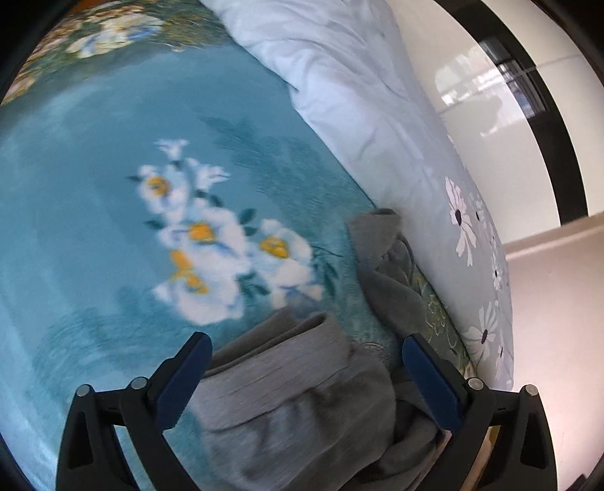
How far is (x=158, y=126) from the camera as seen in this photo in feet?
0.570

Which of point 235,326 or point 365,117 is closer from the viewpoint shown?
point 235,326

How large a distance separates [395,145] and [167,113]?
1.045 ft

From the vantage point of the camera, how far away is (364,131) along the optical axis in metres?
0.294

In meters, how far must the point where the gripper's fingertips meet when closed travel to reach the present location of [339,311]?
0.112

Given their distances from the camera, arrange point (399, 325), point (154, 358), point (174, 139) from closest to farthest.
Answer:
1. point (154, 358)
2. point (174, 139)
3. point (399, 325)

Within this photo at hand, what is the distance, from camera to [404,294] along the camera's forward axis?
10.08 inches

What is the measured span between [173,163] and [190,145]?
0.093 feet

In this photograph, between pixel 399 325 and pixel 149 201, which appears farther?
pixel 399 325

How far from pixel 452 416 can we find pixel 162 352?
0.176 metres

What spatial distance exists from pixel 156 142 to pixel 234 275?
0.153 meters

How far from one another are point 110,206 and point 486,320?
2.161 feet

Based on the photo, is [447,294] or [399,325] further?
[447,294]

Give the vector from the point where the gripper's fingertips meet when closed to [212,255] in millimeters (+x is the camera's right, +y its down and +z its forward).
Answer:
(-75, -41, 47)

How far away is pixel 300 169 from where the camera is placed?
25.8cm

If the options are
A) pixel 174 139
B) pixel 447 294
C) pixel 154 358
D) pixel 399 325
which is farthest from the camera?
pixel 447 294

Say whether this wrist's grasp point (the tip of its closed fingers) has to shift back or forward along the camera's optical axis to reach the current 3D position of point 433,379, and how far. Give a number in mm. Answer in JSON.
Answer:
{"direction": "back", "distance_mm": 49}

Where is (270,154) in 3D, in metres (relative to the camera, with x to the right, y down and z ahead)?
(-0.040, -0.121, 0.239)

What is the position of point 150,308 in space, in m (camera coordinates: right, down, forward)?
(-0.113, 0.033, 0.139)

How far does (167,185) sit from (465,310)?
1.666 ft

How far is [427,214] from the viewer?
1.119 feet

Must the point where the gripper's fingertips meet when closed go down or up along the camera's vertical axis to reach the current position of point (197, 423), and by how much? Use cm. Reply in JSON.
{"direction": "down", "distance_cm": 8.7}

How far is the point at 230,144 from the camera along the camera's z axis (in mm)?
214

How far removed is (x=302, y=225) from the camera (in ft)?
0.775

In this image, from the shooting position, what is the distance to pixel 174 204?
168 millimetres

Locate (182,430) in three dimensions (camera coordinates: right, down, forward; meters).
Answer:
(-0.093, 0.126, 0.124)

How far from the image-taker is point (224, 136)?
0.696 feet
